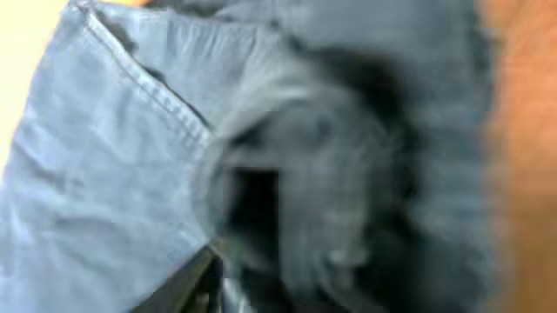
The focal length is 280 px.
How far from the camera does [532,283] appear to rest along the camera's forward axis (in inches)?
2.83

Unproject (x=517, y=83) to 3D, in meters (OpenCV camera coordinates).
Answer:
(0.068, -0.021, 0.080)

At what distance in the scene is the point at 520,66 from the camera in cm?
8.0

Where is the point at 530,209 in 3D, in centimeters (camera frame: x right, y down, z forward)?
(6.7, 1.4, 7.4)

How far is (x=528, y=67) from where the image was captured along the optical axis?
0.08 m

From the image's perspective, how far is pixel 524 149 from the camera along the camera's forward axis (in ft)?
0.25

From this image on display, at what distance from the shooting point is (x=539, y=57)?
0.08 m

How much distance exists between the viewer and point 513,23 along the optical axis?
0.266ft

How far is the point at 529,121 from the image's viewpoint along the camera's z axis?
7.6cm

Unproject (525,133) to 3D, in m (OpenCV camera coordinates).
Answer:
(0.068, -0.007, 0.077)

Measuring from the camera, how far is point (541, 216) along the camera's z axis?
0.07 m

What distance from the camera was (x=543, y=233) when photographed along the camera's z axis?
0.07 meters
